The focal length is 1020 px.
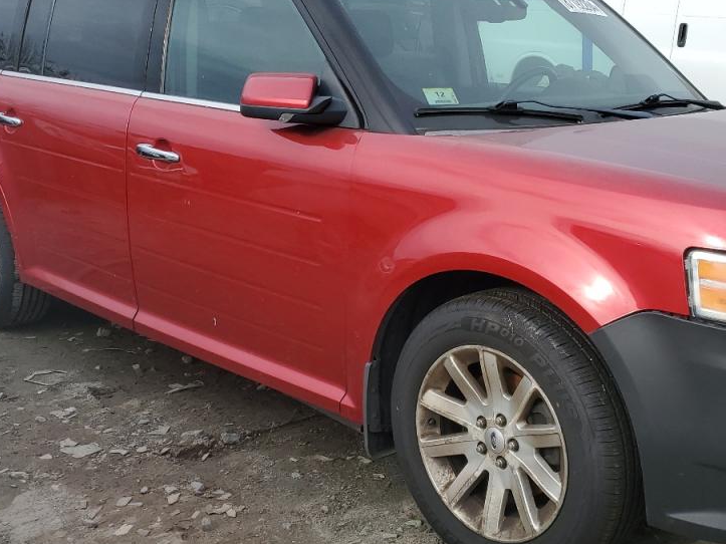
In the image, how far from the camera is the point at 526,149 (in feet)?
9.14

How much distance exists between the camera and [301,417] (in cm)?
411

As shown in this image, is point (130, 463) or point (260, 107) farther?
point (130, 463)

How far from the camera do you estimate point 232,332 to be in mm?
3605

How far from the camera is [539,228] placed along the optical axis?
2574mm

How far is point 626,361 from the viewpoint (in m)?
2.38

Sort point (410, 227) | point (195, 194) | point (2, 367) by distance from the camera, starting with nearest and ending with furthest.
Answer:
point (410, 227)
point (195, 194)
point (2, 367)

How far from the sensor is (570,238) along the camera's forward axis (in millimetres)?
2510

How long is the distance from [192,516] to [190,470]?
353mm

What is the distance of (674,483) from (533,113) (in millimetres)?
1286

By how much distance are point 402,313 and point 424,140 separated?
20.5 inches

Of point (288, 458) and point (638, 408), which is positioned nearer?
point (638, 408)

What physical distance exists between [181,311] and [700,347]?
210 cm

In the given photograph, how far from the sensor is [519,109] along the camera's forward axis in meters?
3.17

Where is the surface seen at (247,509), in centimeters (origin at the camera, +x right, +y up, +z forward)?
(-37, -77, 338)

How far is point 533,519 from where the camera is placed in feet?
8.90

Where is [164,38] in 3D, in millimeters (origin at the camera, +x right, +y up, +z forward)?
(-726, 860, 3844)

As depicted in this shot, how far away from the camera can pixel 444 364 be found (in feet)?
9.42

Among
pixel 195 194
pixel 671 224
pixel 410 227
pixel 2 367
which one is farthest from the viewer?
pixel 2 367

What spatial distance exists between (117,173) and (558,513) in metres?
2.17

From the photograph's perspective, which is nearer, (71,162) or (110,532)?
(110,532)

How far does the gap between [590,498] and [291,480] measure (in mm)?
1339

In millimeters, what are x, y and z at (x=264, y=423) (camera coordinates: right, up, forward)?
(-381, -592, 4063)
